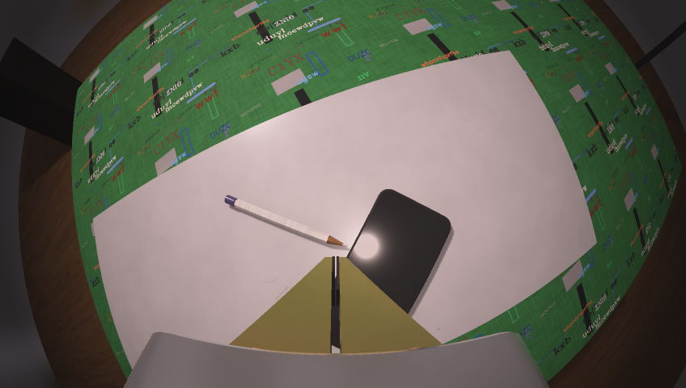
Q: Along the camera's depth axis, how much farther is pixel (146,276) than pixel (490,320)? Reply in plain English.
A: Roughly 0.034 metres farther from the camera.
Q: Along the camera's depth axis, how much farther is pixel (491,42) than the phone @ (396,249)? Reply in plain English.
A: Roughly 0.042 metres farther from the camera.
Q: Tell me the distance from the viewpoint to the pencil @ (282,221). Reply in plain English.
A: Its depth is about 0.236 metres.
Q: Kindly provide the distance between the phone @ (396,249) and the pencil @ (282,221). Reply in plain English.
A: I'd say 0.109 metres.
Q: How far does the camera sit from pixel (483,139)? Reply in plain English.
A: 0.243 metres.
